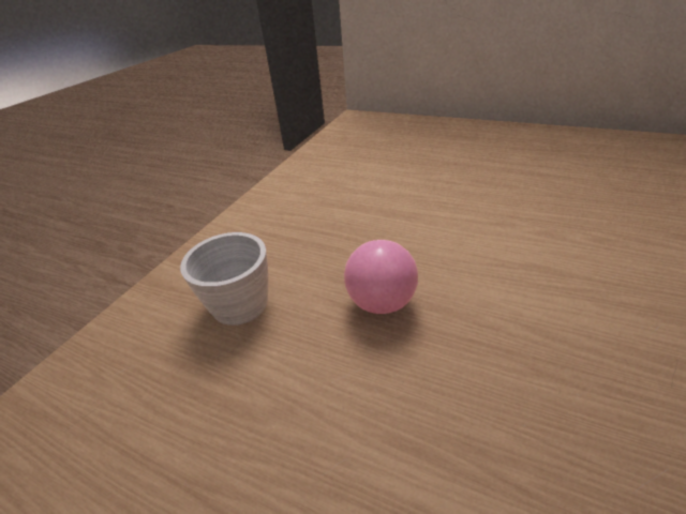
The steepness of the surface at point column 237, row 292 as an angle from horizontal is 83°.
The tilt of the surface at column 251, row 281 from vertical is 5°.
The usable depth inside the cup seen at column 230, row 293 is 5.5 cm.
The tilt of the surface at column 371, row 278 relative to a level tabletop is 52°.
